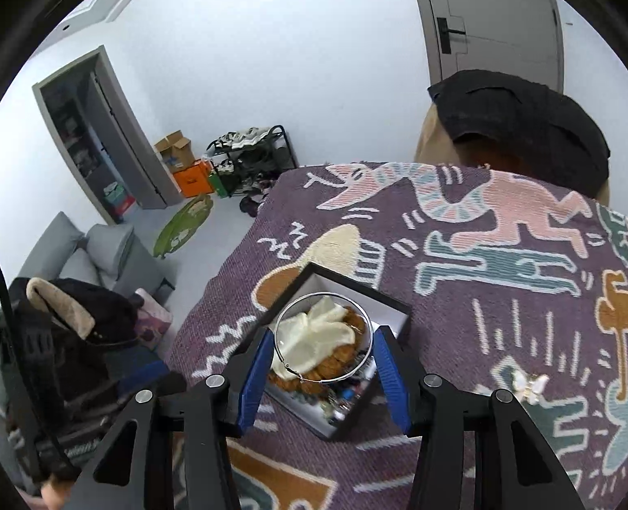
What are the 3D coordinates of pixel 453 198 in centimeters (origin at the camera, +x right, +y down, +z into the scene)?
(20.1, -8.4, 31.7)

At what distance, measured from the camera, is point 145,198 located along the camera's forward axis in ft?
7.99

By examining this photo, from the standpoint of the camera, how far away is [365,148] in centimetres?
157.4

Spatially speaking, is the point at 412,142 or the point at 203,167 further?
the point at 203,167

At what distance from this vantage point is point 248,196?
1.79 meters

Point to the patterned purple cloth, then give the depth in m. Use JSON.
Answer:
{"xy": [502, 314], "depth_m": 0.192}

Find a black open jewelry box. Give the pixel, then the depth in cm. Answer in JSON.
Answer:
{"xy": [390, 310], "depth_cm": 19.1}

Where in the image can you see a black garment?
(522, 115)

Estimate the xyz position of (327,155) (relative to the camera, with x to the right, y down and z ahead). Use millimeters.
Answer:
(95, -719, 1715)

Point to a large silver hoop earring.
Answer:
(365,339)

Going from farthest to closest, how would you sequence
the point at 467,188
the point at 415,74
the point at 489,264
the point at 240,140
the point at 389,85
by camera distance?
the point at 240,140 > the point at 389,85 > the point at 415,74 > the point at 467,188 > the point at 489,264

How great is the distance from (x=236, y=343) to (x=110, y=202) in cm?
343.8

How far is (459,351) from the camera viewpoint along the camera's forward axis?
18.6 centimetres

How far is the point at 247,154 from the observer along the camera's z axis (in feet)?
5.55

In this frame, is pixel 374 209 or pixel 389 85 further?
pixel 389 85

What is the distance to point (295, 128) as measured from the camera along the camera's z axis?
161.6 centimetres

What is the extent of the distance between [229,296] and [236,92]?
1770 mm

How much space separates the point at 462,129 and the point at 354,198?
0.28m

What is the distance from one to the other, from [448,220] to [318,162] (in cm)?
163.5

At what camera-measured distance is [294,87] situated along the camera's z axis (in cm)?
136.7

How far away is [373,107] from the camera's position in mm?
1328
